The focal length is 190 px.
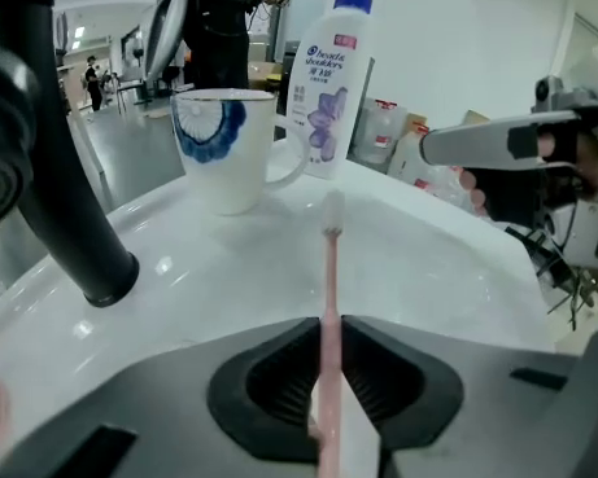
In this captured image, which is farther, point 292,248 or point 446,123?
point 446,123

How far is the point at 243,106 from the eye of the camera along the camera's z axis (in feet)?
0.333

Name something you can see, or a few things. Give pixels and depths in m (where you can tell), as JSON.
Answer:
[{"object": "white cup", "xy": [226, 150], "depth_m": 0.117}, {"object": "pink toothbrush", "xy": [331, 276]}]

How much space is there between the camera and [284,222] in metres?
0.178

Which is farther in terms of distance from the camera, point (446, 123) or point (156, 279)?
point (446, 123)

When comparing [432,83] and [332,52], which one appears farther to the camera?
[432,83]

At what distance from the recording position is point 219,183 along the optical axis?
136 millimetres

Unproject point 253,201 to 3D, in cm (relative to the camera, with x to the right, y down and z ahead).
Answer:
(-4.1, -3.3, 17.0)

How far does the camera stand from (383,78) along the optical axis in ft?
4.762

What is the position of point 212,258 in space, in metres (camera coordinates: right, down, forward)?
(-0.064, 0.015, 0.142)

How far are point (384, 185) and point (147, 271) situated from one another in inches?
10.56

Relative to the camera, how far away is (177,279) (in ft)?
0.411

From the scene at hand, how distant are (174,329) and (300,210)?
5.55 inches

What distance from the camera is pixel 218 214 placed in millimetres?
166

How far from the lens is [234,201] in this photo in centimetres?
15.5

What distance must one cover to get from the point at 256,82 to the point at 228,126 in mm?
2408

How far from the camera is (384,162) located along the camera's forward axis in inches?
63.01

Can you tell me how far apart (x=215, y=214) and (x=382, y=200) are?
0.182 m
